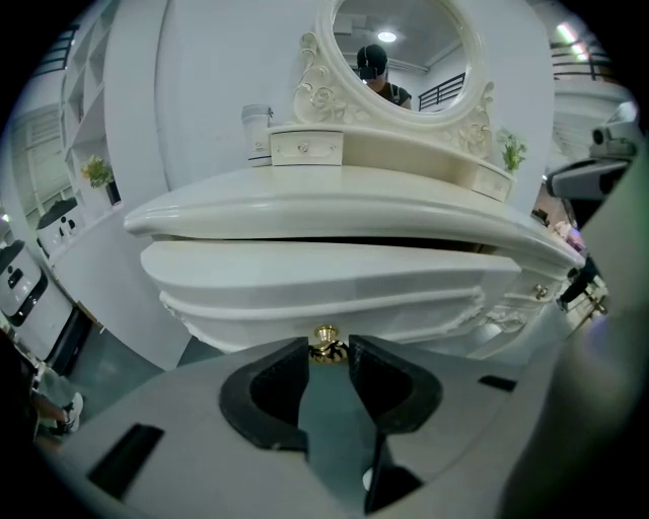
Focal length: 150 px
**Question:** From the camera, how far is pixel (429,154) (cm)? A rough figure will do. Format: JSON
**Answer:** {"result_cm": 33}

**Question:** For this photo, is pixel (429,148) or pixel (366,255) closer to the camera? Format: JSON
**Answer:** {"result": "pixel (366,255)"}

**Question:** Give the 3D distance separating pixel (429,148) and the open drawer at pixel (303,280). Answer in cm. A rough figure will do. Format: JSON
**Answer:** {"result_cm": 45}

